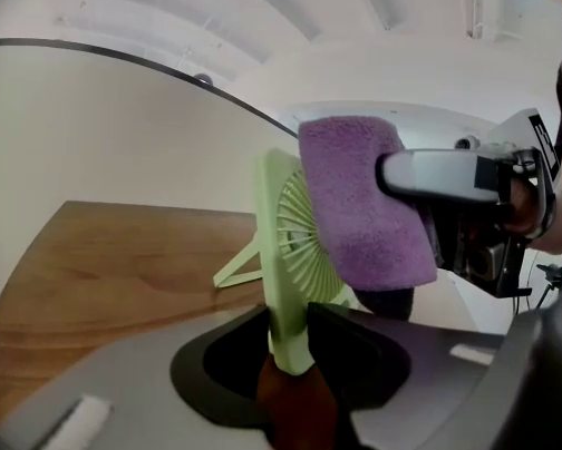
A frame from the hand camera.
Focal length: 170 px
Q: Could you estimate how far the cloth @ <366, 207> is from the camera? Reply in plain English.
A: From the lens, the cloth @ <366, 207> is about 0.081 metres away.
Q: Report the depth value at pixel <340, 80>. Reply in plain English.
A: The distance from the camera to pixel <340, 80> is 1.965 metres.
Q: Is the distance from the camera to pixel <248, 146> smaller than the distance from the camera to pixel <284, 306>?
A: No
Q: Find the depth of pixel <219, 211>. Reply in plain English.
A: Seen from the camera, pixel <219, 211> lies at a depth of 0.403 metres.
Q: From the camera's point of view, which is nearer: pixel <361, 93> or pixel <327, 89>? Reply in plain English.
A: Of pixel <361, 93> and pixel <327, 89>, the shallower in depth is pixel <361, 93>.
